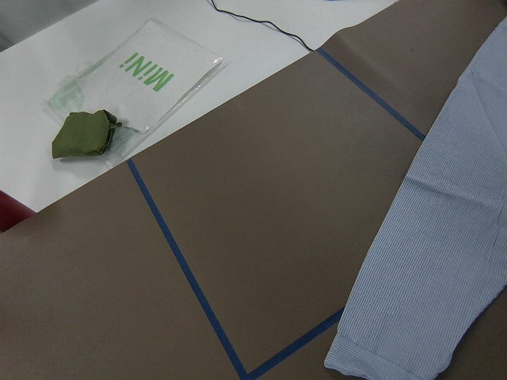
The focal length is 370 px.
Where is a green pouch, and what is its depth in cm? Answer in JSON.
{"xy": [85, 134], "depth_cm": 78.5}
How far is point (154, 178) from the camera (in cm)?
60.9
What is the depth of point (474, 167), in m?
0.524
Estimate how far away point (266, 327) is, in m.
0.469
